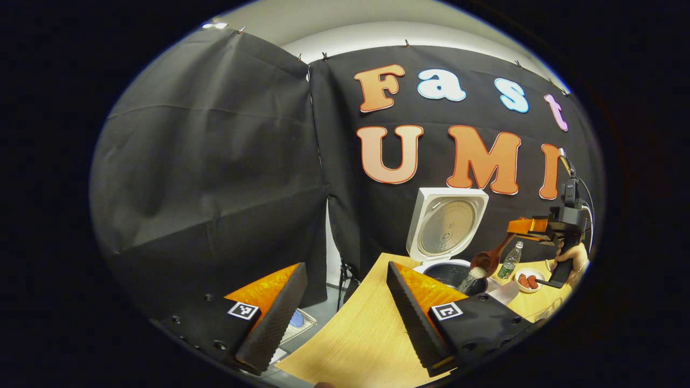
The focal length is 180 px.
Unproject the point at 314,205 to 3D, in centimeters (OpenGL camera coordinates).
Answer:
(-15.8, -5.1, -87.2)

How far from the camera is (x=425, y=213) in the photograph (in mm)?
388

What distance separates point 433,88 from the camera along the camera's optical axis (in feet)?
1.85

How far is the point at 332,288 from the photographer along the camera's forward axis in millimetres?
1316

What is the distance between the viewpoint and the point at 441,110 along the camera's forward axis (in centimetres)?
57.7

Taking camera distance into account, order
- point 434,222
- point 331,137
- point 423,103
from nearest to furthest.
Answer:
point 434,222
point 423,103
point 331,137

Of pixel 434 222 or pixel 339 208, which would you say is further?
pixel 339 208

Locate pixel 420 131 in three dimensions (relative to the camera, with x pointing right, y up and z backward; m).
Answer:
(0.332, 0.321, -0.654)

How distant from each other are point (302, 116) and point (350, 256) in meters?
1.02

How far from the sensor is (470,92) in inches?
18.95

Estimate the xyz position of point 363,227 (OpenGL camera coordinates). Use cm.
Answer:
(11.3, -21.8, -105.0)

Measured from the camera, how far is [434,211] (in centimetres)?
38.6

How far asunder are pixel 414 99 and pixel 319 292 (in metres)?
1.50

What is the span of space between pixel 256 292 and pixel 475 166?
789 mm

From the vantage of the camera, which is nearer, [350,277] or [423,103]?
[423,103]

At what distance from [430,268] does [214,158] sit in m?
0.79

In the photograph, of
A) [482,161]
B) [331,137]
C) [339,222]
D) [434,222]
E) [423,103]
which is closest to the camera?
[434,222]

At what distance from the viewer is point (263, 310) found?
69 mm

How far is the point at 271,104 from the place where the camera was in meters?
0.63

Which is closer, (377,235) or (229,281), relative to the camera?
(229,281)

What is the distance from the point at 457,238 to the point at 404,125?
22.60 inches

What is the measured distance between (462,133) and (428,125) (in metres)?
0.16

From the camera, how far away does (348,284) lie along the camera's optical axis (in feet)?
3.88
